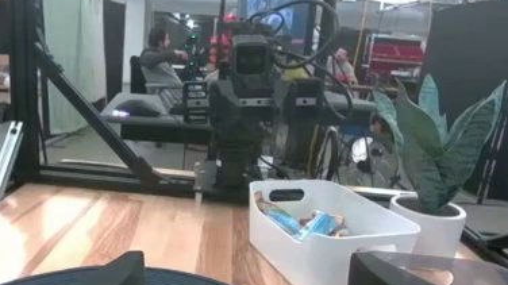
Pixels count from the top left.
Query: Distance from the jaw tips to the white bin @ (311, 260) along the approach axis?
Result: approx. 0.326 m
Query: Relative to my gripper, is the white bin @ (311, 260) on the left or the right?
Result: right
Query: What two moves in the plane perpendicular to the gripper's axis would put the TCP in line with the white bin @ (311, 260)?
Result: 0.102 m right / 0.179 m down
